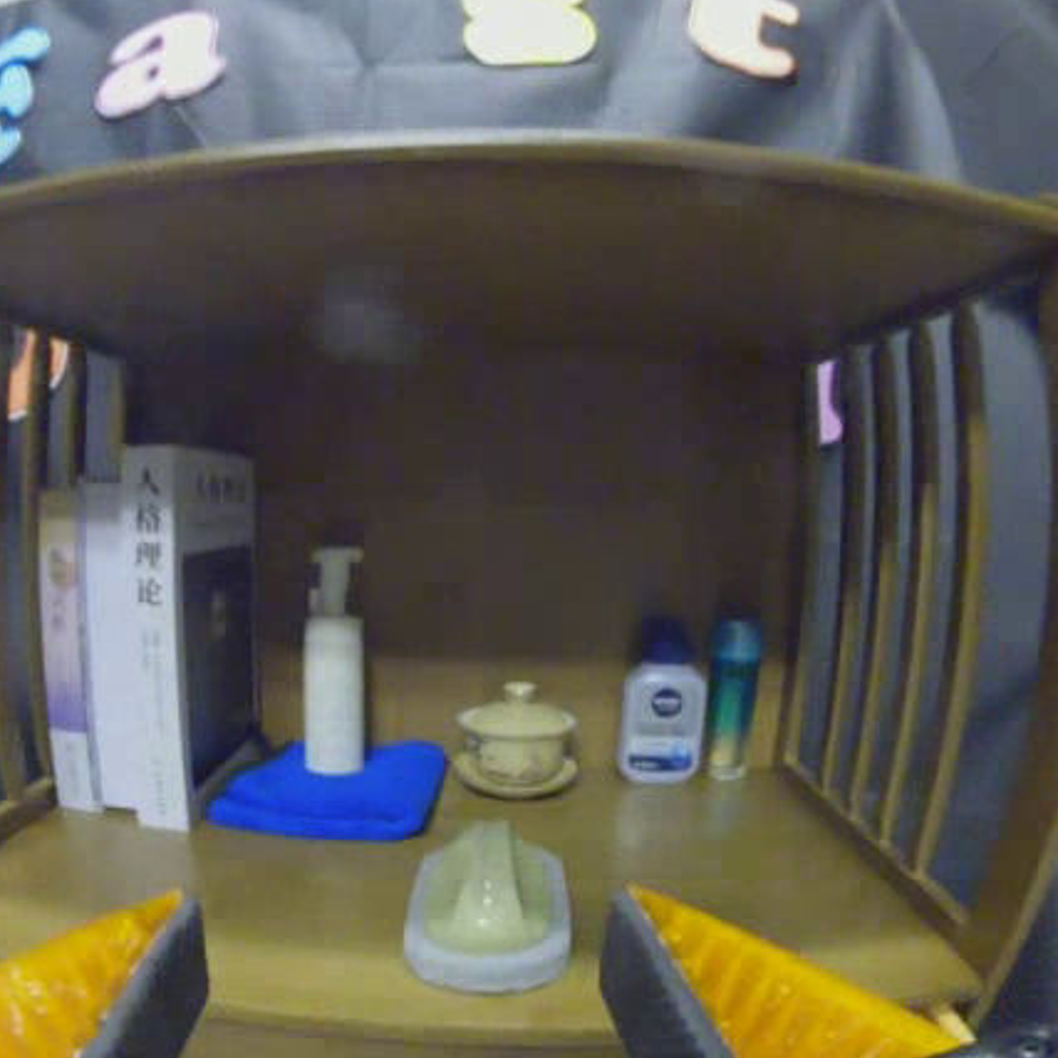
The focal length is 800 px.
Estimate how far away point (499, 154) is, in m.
0.245
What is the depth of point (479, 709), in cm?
61.3
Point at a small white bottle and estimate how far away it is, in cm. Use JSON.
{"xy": [662, 685], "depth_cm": 55.9}
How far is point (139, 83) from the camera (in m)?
0.894
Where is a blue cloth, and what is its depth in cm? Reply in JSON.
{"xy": [343, 808], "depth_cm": 47.6}
